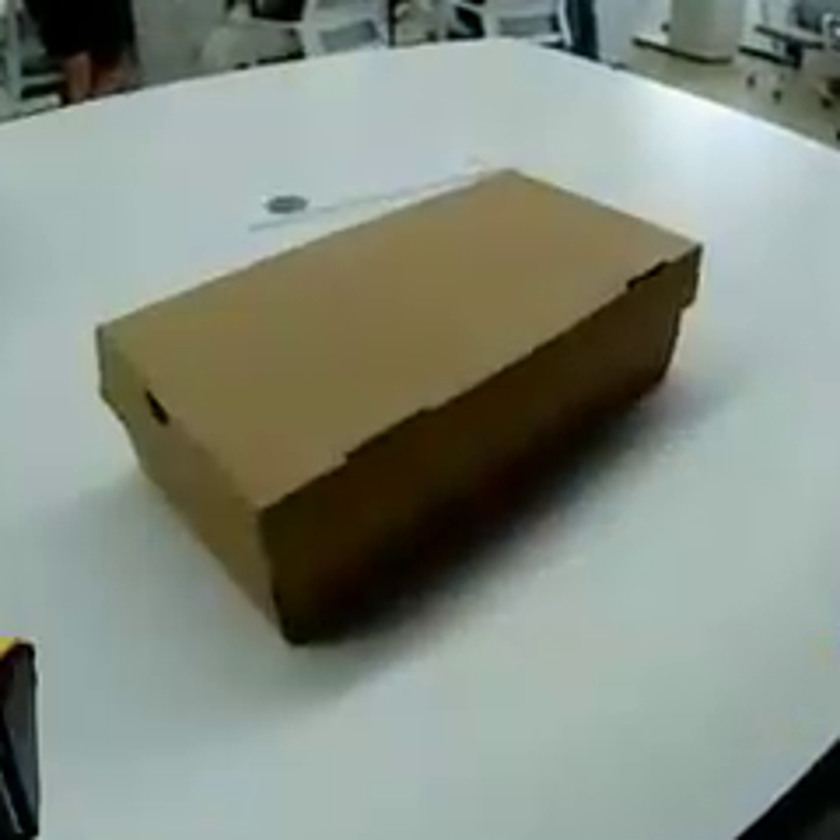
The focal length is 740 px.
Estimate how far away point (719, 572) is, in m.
0.33
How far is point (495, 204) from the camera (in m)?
0.45
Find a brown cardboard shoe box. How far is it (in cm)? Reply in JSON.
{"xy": [344, 400], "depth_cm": 29.4}
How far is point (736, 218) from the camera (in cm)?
67.3
